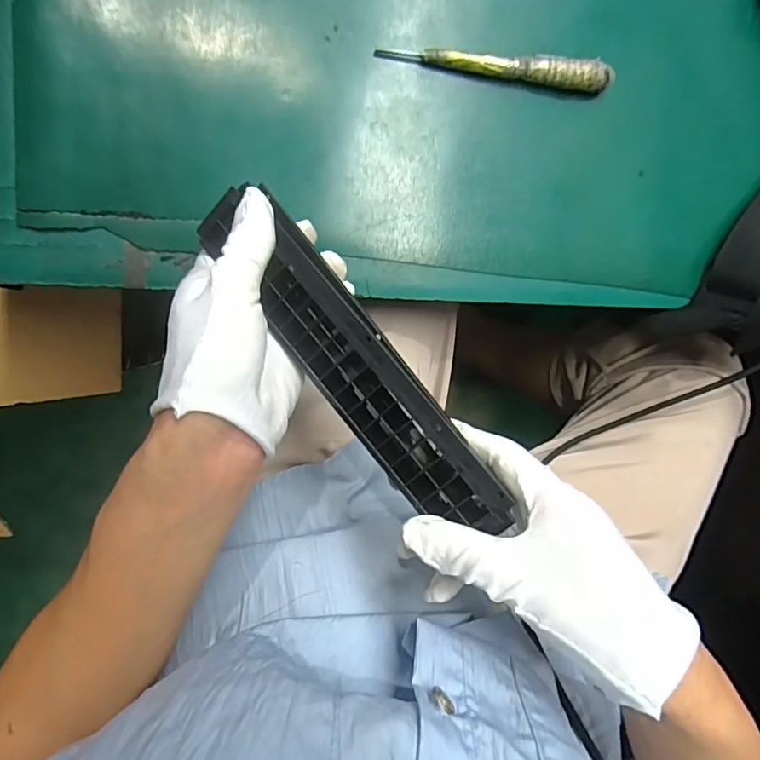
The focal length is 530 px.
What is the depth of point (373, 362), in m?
0.263
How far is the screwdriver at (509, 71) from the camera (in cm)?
34.8
